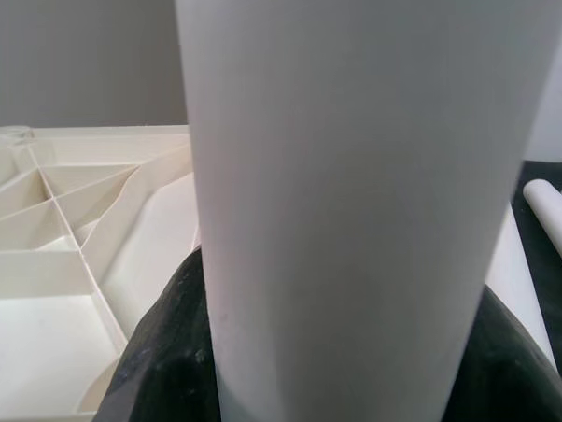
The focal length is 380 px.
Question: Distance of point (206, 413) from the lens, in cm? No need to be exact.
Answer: Along the camera's viewing axis, point (206, 413) is 6 cm out.

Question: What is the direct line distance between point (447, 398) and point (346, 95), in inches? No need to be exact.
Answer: Point (447, 398) and point (346, 95) sit about 2 in from each other.

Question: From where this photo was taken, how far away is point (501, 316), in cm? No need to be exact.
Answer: The camera sees point (501, 316) at a depth of 6 cm.

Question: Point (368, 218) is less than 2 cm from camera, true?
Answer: No.

